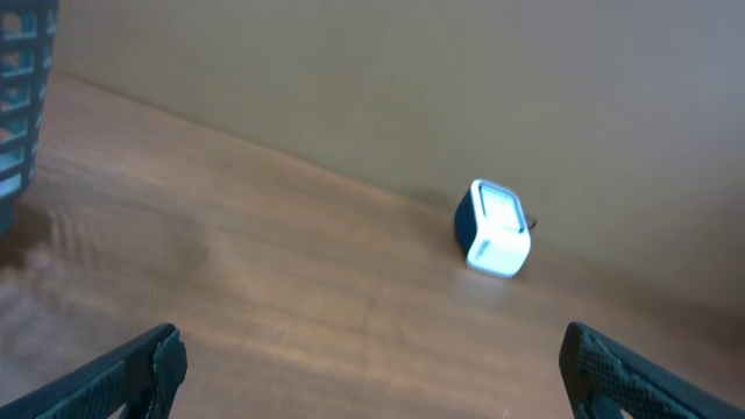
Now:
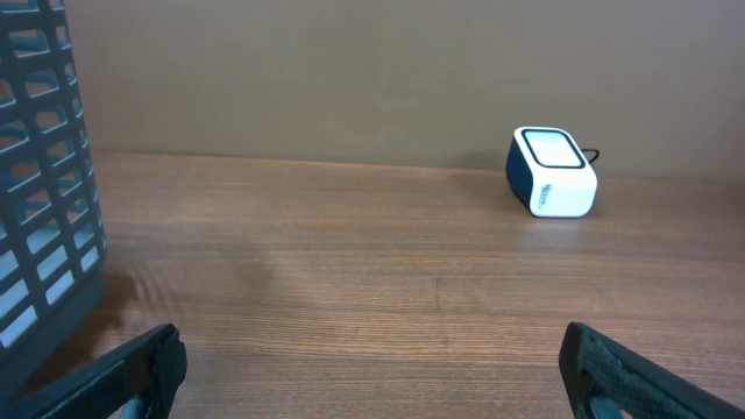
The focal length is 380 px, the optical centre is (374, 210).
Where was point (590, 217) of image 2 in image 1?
[515, 279]
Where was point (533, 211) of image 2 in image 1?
[469, 260]
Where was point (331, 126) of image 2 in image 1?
[304, 123]
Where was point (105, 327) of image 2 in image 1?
[5, 264]
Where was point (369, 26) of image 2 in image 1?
[370, 43]
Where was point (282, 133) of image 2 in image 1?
[253, 114]
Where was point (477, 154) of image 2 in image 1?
[433, 192]
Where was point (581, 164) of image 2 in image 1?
[521, 229]
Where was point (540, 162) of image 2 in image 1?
[487, 217]
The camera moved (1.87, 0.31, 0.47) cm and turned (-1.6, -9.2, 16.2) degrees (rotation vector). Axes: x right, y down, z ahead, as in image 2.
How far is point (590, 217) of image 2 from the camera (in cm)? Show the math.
In image 1: (515, 279)
Lens distortion: small
Without the rotation = (515, 279) rotated by (1.6, 9.2, -16.2) degrees = (602, 219)
Parallax in x = 602 - 590 = 12 px
Pixels from centre = 602 - 374 = 228 px
Depth = (focal length * move right - pixels from centre * move ahead) / parallax = (380 * 1.87 - 228 * 0.47) / 12 = (710.6 - 107.16) / 12 = 603.44 / 12 = 50.3 cm
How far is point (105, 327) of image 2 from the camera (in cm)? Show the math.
In image 1: (5, 264)
Lens distortion: small
Without the rotation = (5, 264) rotated by (1.6, 9.2, -16.2) degrees = (133, 328)
Parallax in x = 133 - 105 = 28 px
Pixels from centre = 133 - 374 = -241 px
Depth = (focal length * move right - pixels from centre * move ahead) / parallax = (380 * 1.87 - (-241) * 0.47) / 28 = (710.6 - (-113.27)) / 28 = 823.87 / 28 = 29.4 cm
